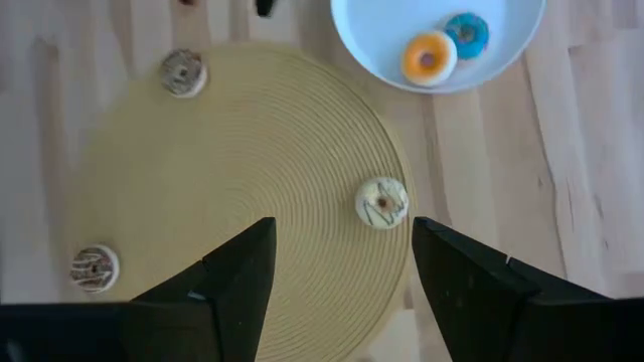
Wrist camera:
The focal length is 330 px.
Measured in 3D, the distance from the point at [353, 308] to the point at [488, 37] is 29 cm.
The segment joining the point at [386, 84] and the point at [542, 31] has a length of 16 cm.
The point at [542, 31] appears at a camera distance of 31 cm.
